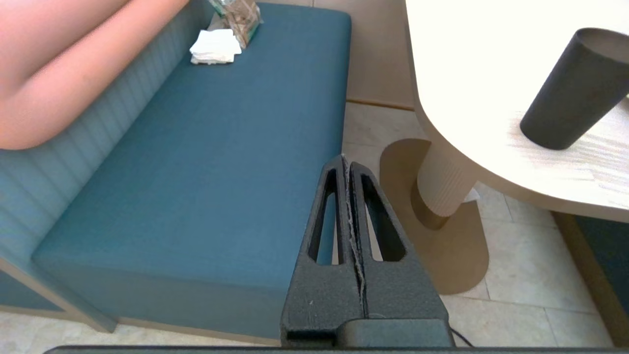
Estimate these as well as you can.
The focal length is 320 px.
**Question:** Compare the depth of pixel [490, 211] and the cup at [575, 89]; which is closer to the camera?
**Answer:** The cup at [575, 89]

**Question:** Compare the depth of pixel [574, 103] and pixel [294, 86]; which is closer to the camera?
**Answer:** Pixel [574, 103]

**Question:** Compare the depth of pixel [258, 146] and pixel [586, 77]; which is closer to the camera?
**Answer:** Pixel [586, 77]

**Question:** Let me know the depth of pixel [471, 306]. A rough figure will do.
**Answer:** 1.02 m

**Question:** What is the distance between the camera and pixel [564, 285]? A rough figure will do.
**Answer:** 1.09 m

